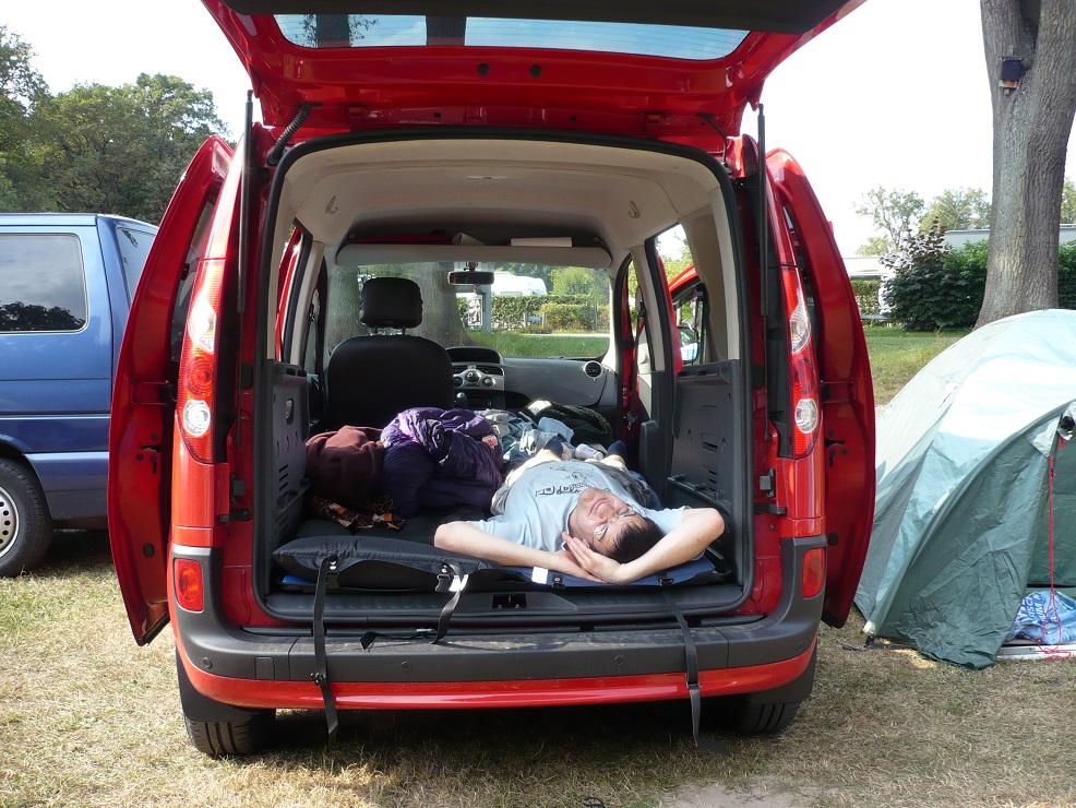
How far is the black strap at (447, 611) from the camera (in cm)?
270.5
